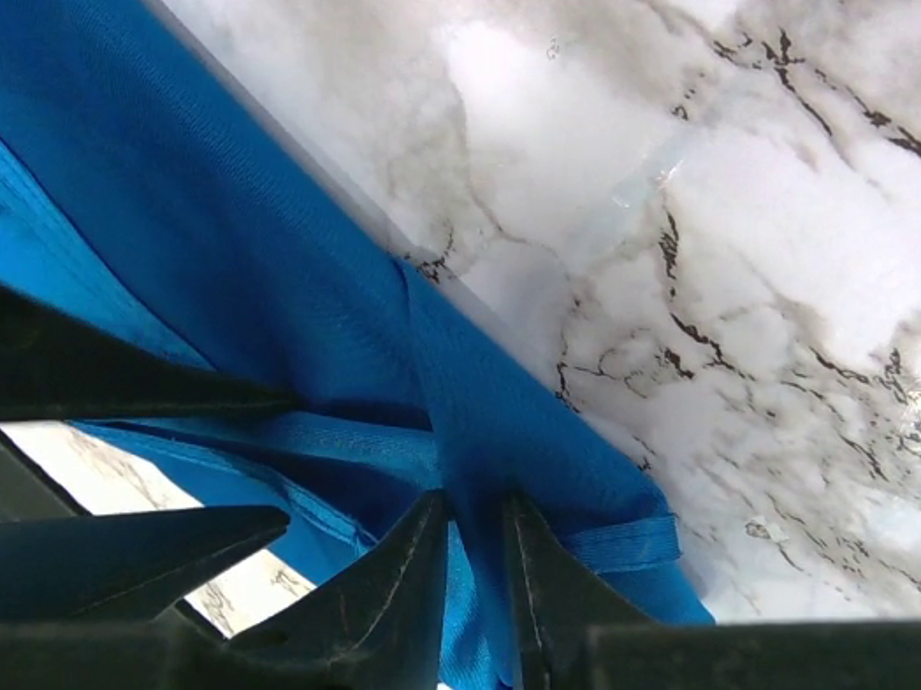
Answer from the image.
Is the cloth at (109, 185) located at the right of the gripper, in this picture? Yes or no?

No.

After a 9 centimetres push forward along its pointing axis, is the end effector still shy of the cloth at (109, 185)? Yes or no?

No.

